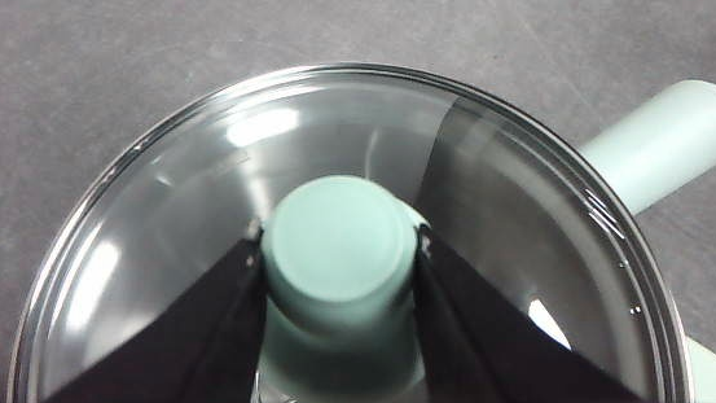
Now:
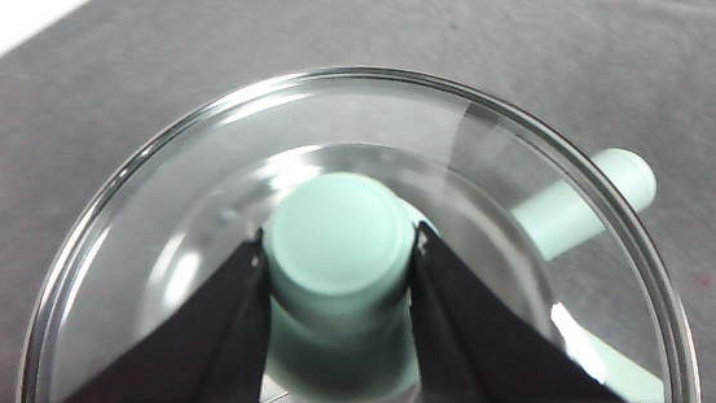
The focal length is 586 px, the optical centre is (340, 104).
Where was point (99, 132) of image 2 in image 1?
[50, 99]
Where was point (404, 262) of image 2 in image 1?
moved
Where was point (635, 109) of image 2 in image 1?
[684, 50]
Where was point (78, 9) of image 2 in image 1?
out of view
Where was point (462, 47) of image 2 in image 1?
out of view
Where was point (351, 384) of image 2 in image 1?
moved
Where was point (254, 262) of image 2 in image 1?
on the gripper
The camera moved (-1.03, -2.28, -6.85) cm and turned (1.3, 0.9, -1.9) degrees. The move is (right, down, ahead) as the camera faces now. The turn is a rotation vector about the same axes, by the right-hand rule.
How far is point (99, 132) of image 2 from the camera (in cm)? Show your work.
In image 1: (50, 99)
Lens distortion: small
With the camera's turn undone = (50, 99) rotated by (-1.3, -0.9, 1.9) degrees = (39, 102)
Parallax in x = 39 - 99 = -60 px
Pixels from centre = 39 - 340 = -301 px
Depth = (focal length * move right - pixels from centre * move ahead) / parallax = (586 * (-1.03) - (-301) * (-6.85)) / (-60) = (-603.58 - 2061.85) / (-60) = -2665.43 / (-60) = 44.4 cm
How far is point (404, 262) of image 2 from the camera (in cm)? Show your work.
In image 1: it moved, so can't triangulate
Depth: about 10.9 cm
